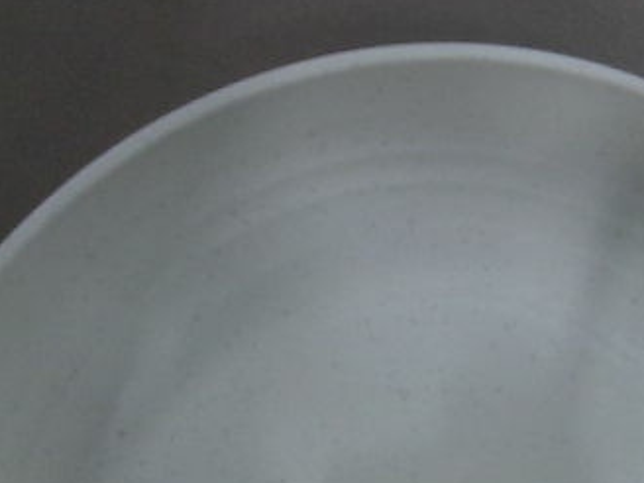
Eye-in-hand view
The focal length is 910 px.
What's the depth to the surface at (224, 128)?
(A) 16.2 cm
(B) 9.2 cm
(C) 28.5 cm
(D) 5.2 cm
(A)
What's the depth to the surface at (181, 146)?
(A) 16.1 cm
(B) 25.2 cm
(A)
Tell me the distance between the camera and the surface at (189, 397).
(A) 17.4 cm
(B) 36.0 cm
(A)
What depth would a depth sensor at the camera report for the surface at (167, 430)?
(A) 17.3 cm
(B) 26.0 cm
(A)
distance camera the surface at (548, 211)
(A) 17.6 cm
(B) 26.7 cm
(A)
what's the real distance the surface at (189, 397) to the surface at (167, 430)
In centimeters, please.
0.7 cm
